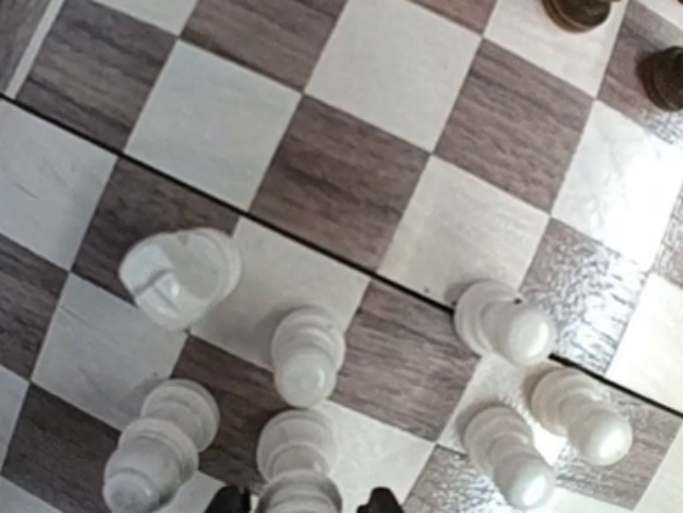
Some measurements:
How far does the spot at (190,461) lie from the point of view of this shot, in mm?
~103 millimeters
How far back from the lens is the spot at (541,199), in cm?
~12.7 centimeters
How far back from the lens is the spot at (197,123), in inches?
~4.8 inches
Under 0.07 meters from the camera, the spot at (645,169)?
No
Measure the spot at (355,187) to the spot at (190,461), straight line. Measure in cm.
~6.5 centimeters
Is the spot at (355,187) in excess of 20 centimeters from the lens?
No
